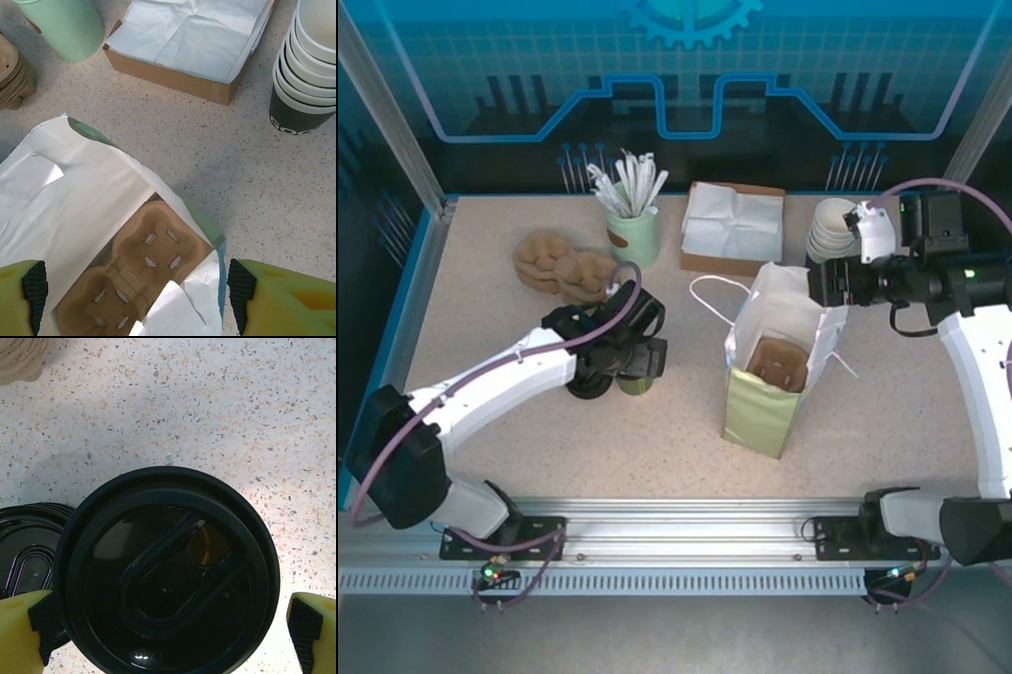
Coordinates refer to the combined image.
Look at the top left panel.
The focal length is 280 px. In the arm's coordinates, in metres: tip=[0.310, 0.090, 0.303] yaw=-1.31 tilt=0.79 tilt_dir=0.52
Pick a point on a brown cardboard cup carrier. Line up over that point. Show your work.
Brown cardboard cup carrier: pixel (139, 273)
Going straight down, the gripper lands at: (191, 258)
Gap right in the image ≈ -0.068 m
Gap up in the image ≈ -0.019 m
Image right, in the arm's axes = (cos(yaw), sin(yaw)) = (cos(-1.31), sin(-1.31)) = (0.258, -0.966)
Image up, in the arm's axes = (-sin(yaw), cos(yaw)) = (0.966, 0.258)
Move = gap right × image right + gap up × image up = -0.068 × (0.258, -0.966) + (-0.019) × (0.966, 0.258) = (-0.036, 0.061) m
New position = tip + move = (0.310, 0.090) + (-0.036, 0.061) = (0.274, 0.151) m
Distance to move = √((-0.036)² + 0.061²) = 0.071 m
Lined up before the move (within 0.02 m)? 0.071 ≥ 0.02, so no
